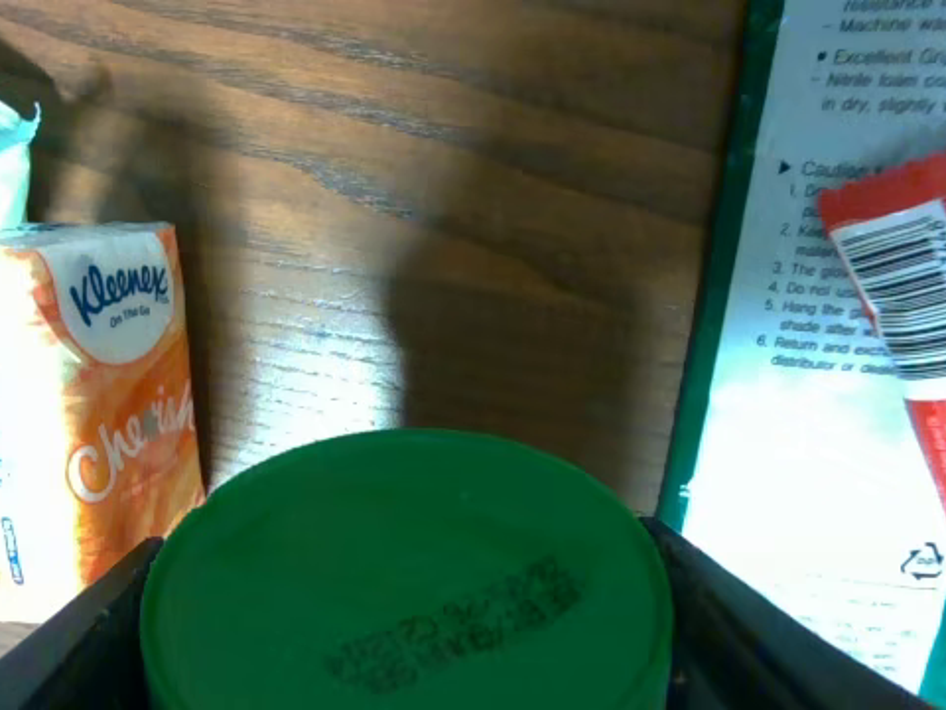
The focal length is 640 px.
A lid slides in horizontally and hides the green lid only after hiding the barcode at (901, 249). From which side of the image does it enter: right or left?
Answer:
right
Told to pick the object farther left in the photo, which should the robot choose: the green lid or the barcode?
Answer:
the green lid
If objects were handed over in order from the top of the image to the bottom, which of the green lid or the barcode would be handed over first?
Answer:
the barcode
